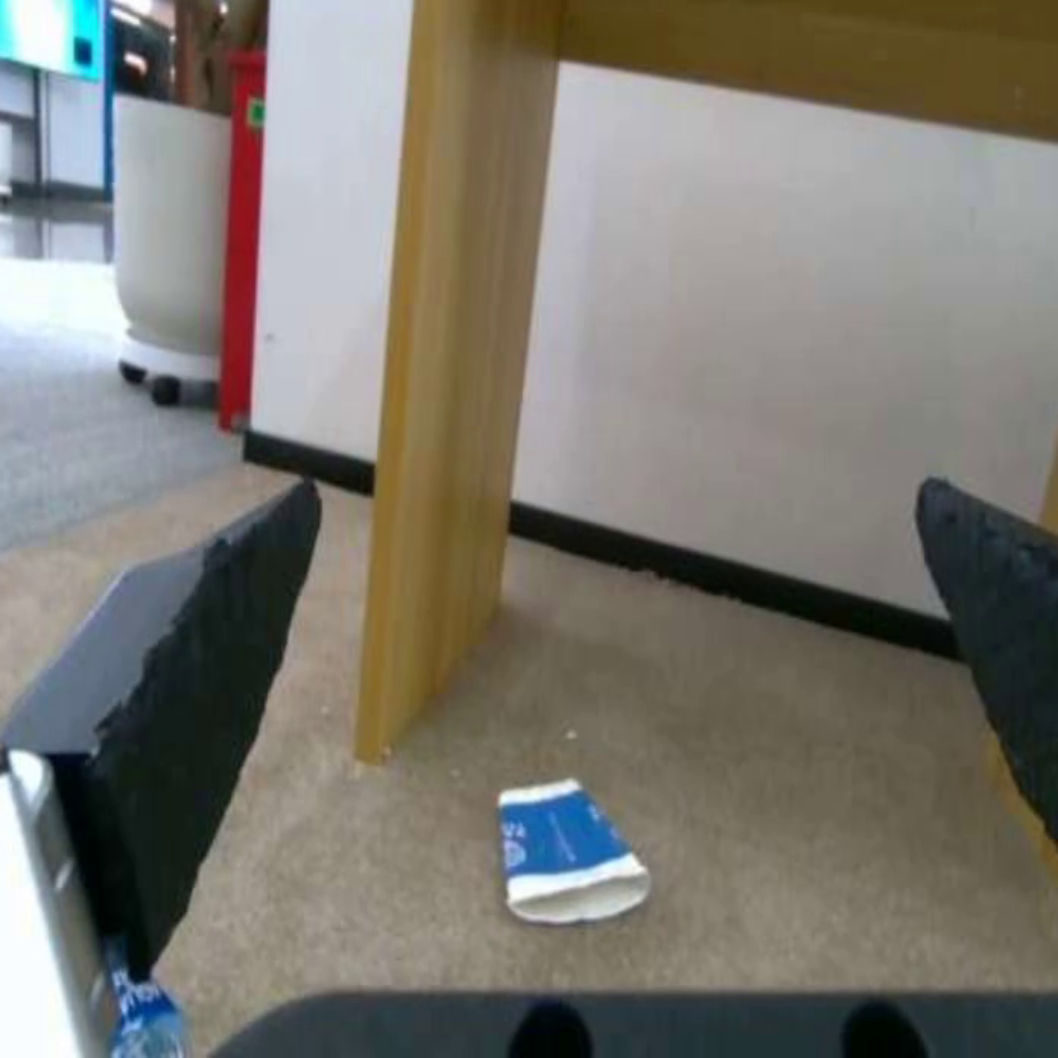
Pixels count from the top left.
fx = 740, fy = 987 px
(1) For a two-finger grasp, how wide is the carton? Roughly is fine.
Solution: 11 cm, roughly.
